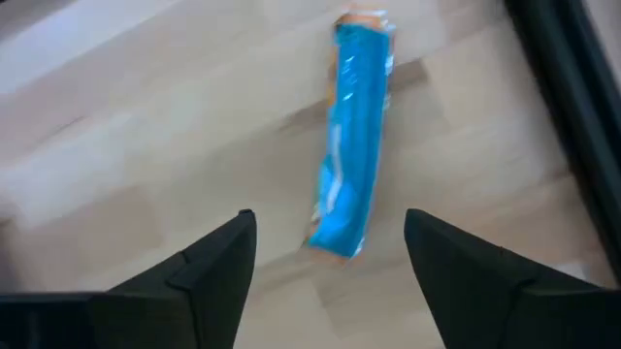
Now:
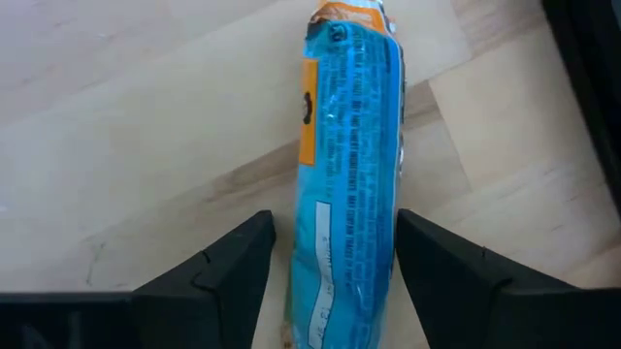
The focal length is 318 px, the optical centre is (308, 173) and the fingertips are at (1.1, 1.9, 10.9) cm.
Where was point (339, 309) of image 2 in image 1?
[344, 189]
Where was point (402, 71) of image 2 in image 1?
[391, 53]
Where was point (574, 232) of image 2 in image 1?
[529, 162]
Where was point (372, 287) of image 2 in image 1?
[364, 176]
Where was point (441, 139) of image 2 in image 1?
[431, 96]
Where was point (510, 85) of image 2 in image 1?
[481, 60]
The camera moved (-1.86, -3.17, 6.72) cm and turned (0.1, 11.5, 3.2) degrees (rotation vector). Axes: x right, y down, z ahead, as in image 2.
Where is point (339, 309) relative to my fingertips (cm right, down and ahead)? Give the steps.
Match in image 1: (344, 189)
Lens distortion: small
Without the rotation = (344, 189) rotated by (-0.1, -11.5, -3.2) degrees = (281, 189)
Shift in y = 189 - 309 = -120 px
Pixels from centre = 189 - 173 = 16 px
Depth = (focal length × move down - pixels from centre × move ahead) / shift = (318 × (-3.17) - 16 × 6.72) / (-120) = (-1008.06 - 107.52) / (-120) = -1115.58 / (-120) = 9.3 cm
Right of the camera = (x - centre x) × depth / focal length = (339 - 308) × 9.3 / 318 = 0.9 cm
Down from the camera = (y - centre y) × depth / focal length = (309 - 173) × 9.3 / 318 = 4.0 cm
Offset = (right, down, depth) - fingertips = (0.9, 4.0, 9.3) - (1.1, 1.9, 10.9) = (-0.2, 2.1, -1.6) cm
Between the fingers? maybe
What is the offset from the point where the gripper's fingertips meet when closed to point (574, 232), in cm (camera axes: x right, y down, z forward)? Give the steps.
Match in image 1: (529, 162)
Lens distortion: small
Without the rotation = (529, 162) rotated by (-0.1, -11.5, -3.2) degrees = (444, 154)
Shift in x = 444 - 574 = -130 px
Pixels from centre = 444 - 308 = 136 px
Depth = (focal length × move right - pixels from centre × move ahead) / shift = (318 × (-1.86) - 136 × 6.72) / (-130) = (-591.48 - 913.92) / (-130) = -1505.4 / (-130) = 11.6 cm
Right of the camera ≈ 9.9 cm
Down from the camera ≈ 2.2 cm
Offset = (right, down, depth) - fingertips = (9.9, 2.2, 11.6) - (1.1, 1.9, 10.9) = (8.8, 0.3, 0.7) cm
Between the fingers? no
